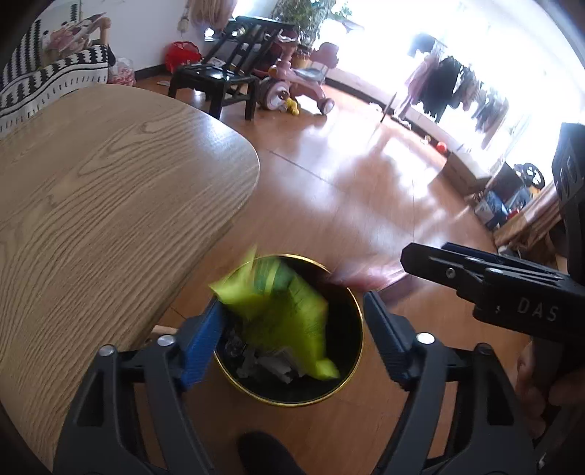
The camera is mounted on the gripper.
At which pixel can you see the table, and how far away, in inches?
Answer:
(109, 201), 4.8 inches
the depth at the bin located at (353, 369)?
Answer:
11.1 inches.
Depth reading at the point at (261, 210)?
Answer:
30.0 inches.
